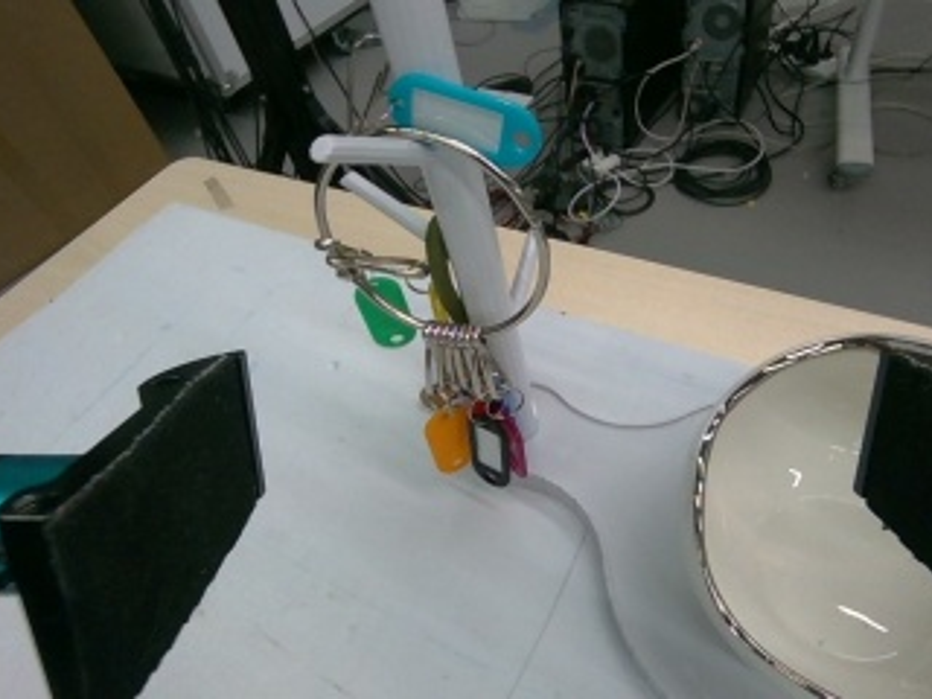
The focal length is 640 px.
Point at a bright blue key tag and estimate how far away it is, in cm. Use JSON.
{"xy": [444, 109], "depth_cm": 18.5}
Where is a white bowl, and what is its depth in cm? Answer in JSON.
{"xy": [837, 613], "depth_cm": 24.9}
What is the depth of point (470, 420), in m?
0.286
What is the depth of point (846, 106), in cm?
144.4
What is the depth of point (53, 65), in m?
1.594
